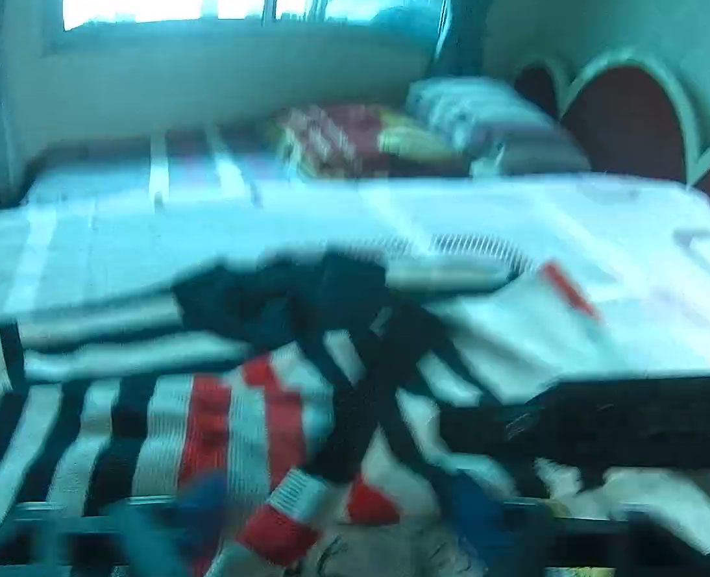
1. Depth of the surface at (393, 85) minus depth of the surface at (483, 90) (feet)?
0.9ft
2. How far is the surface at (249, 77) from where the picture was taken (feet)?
5.6ft
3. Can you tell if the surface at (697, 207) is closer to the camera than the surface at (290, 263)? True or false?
false
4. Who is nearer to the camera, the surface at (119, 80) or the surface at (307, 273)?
the surface at (307, 273)
